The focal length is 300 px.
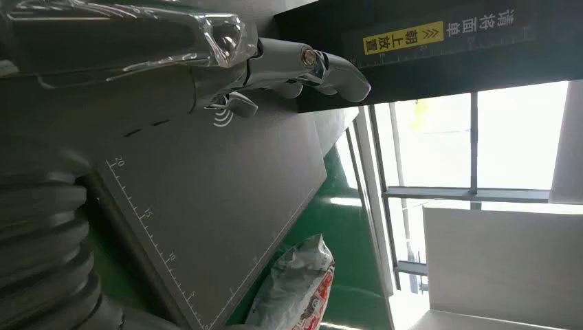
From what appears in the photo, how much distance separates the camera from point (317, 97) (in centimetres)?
47.4
